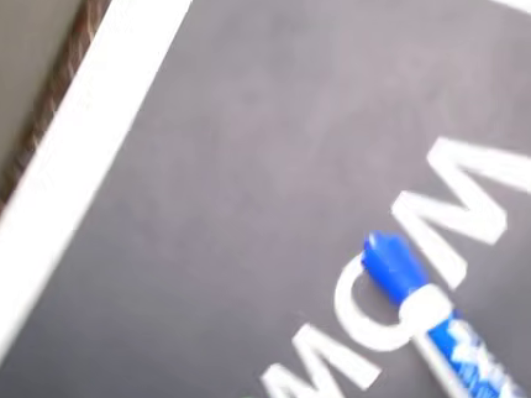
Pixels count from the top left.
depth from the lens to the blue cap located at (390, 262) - 0.164 m
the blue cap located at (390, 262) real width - 0.018 m
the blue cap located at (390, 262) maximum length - 0.029 m
